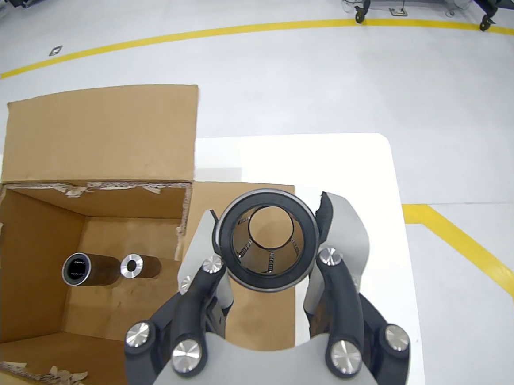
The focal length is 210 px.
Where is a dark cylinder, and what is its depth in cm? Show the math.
Location: (83, 268)
Edge pixels: (90, 253), (90, 285)
Apparent size = 285 − 253 = 32 px
True size ≈ 4.9 cm
Distance = focal length × true size ÷ apparent size = 210 × 4.9 ÷ 32 = 32.2 cm
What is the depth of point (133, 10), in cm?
167.2
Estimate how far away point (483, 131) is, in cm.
109.7
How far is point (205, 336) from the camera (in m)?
0.063
